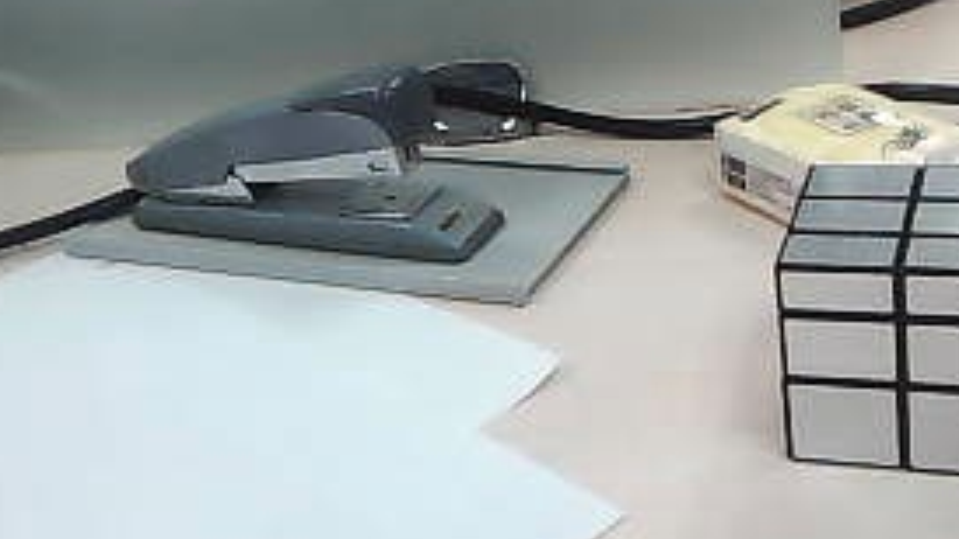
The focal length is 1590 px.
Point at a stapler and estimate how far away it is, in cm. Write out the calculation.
Location: (313, 169)
Endpoints: (310, 246), (324, 86)
Size in pixels = √((324 - 310)² + (246 - 86)²) = 161 px
True size ≈ 5.5 cm
Depth = focal length · true size / size in pixels = 1590 · 5.5 / 161 = 54.3 cm
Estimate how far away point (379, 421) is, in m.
0.44
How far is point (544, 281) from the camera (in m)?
0.51
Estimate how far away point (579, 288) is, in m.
0.50
